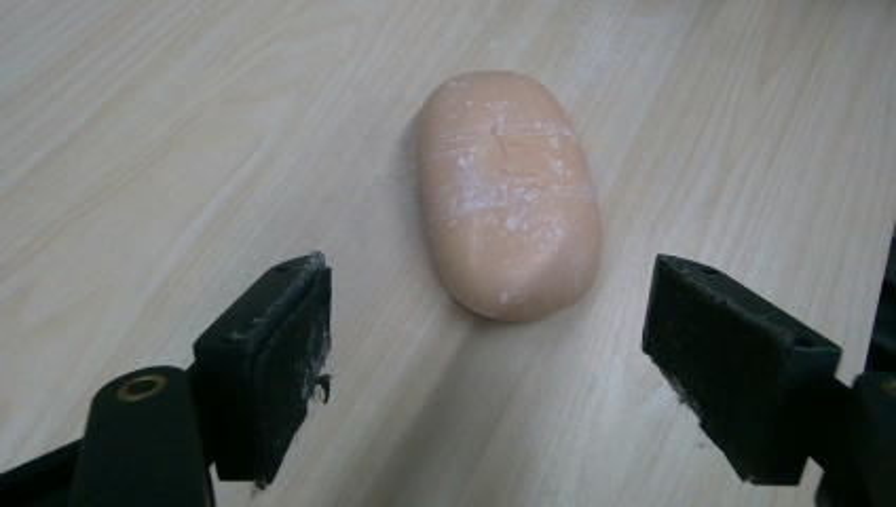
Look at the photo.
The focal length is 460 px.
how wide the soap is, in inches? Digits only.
2
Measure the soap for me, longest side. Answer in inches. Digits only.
3
